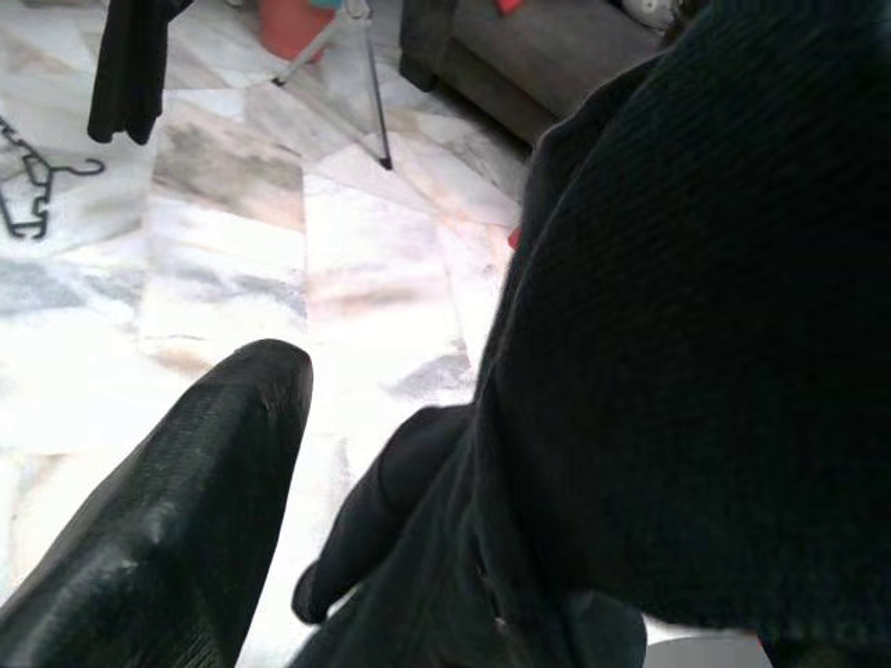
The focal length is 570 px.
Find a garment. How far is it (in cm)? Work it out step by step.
Location: (128, 86)
Edge pixels: (99, 62), (163, 75)
Size in the image = √((163 - 99)² + (75 - 62)²) = 65 px
Physical size ≈ 10.0 cm
Distance = focal length · physical size / size in the image = 570 · 10.0 / 65 = 87.7 cm
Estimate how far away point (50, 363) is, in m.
0.809
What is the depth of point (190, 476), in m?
0.059
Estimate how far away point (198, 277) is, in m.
0.988
